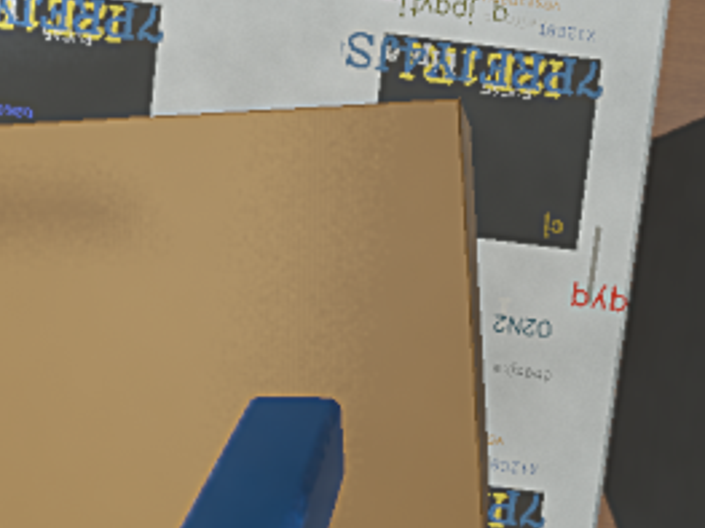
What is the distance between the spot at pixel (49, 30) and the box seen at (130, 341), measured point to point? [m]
They're about 0.15 m apart.
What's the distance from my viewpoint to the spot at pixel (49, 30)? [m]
Somewhere near 0.34 m.
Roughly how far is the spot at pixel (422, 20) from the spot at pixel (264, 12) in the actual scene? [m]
Best guess: 0.06 m.
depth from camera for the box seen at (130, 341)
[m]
Roughly 0.25 m.
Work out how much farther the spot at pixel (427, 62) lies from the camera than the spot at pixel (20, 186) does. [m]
The spot at pixel (427, 62) is farther by 0.07 m.
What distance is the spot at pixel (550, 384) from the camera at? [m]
0.32 m from the camera.
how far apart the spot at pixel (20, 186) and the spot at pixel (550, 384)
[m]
Straight line: 0.19 m.
